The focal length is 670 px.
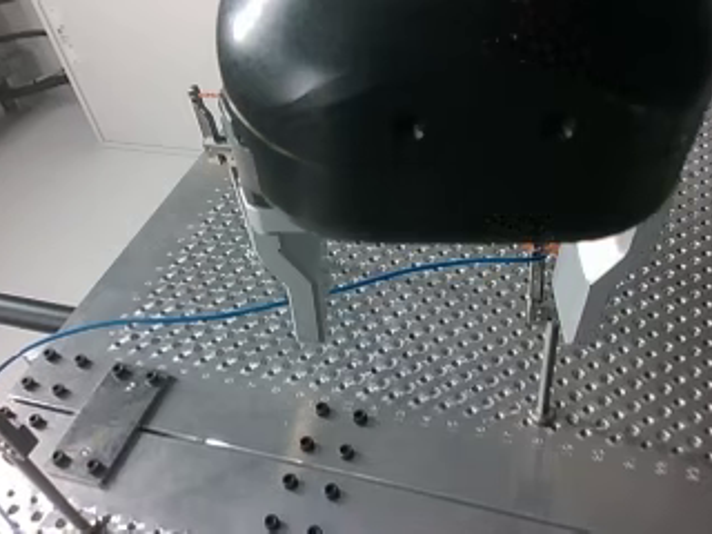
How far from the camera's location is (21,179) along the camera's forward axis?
2.094 m

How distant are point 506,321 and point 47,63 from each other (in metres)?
2.220

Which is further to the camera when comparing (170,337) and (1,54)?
(1,54)

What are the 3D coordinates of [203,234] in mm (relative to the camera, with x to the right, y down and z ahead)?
(-149, -31, 673)

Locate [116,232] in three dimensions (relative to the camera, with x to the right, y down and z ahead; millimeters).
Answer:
(-639, -92, 1856)

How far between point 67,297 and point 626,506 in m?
1.563

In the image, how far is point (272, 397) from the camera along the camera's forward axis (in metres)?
0.519

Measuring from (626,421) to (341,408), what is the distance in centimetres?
20.4

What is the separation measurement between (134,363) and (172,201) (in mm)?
215

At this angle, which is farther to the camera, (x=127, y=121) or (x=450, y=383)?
(x=127, y=121)

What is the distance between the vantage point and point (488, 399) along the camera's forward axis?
49.3 cm

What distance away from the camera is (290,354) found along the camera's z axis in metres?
0.548

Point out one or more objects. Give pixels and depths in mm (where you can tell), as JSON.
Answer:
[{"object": "blue cable", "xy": [190, 319]}, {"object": "dark plate", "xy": [103, 421], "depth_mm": 519}]

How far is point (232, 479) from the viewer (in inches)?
18.64

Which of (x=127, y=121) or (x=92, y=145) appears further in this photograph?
(x=92, y=145)

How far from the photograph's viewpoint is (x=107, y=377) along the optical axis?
0.551 meters

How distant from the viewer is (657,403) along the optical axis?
1.543 feet

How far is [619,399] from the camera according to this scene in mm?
477
